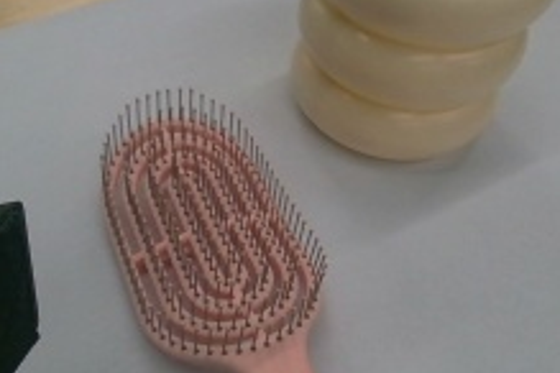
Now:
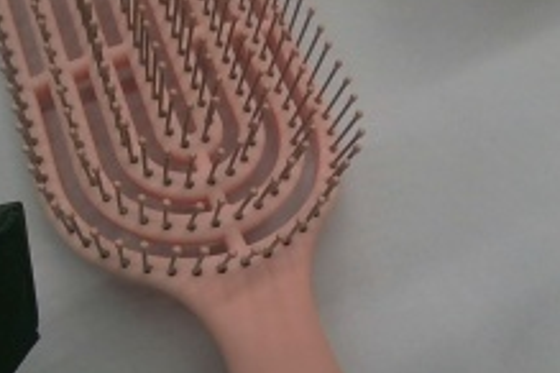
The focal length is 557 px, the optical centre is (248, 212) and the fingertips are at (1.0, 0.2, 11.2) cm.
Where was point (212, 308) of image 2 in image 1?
[249, 371]
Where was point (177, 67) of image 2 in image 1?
[218, 242]
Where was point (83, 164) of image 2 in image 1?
[167, 301]
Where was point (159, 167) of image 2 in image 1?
[212, 298]
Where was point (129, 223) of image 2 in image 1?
[197, 329]
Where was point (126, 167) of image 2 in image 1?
[193, 299]
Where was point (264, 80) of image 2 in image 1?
[269, 246]
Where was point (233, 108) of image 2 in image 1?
[253, 262]
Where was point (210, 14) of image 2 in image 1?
[235, 212]
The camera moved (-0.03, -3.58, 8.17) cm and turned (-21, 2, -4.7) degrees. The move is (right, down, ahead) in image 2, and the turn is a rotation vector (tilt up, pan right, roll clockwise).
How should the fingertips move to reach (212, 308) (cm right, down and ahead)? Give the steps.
Match in image 1: (249, 371)
Lens distortion: small
With the camera's turn undone = (249, 371) rotated by (21, -2, 4.7) degrees = (225, 162)
Parallax in y = 162 - 308 = -146 px
Pixels from centre = 162 - 212 = -50 px
Depth = (focal length × move down - pixels from centre × move ahead) / parallax = (557 × (-3.58) - (-50) × 8.17) / (-146) = (-1994.06 - (-408.5)) / (-146) = -1585.56 / (-146) = 10.9 cm
Right of the camera = (x - centre x) × depth / focal length = (212 - 248) × 10.9 / 557 = -0.7 cm
Down from the camera = (y - centre y) × depth / focal length = (308 - 212) × 10.9 / 557 = 1.9 cm
Offset = (right, down, depth) - fingertips = (-0.7, 1.9, 10.9) - (1.0, 0.2, 11.2) = (-1.7, 1.7, -0.3) cm
Between the fingers? maybe
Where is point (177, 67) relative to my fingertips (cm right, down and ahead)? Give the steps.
Match in image 1: (218, 242)
Lens distortion: small
With the camera's turn undone = (218, 242) rotated by (21, -2, 4.7) degrees = (203, 28)
Parallax in y = 28 - 67 = -39 px
Pixels from centre = 28 - 212 = -184 px
Depth = (focal length × move down - pixels from centre × move ahead) / parallax = (557 × (-3.58) - (-184) × 8.17) / (-39) = (-1994.06 - (-1503.28)) / (-39) = -490.78 / (-39) = 12.6 cm
Right of the camera = (x - centre x) × depth / focal length = (177 - 248) × 12.6 / 557 = -1.6 cm
Down from the camera = (y - centre y) × depth / focal length = (67 - 212) × 12.6 / 557 = -3.3 cm
Offset = (right, down, depth) - fingertips = (-1.6, -3.3, 12.6) - (1.0, 0.2, 11.2) = (-2.6, -3.5, 1.4) cm
Between the fingers? no
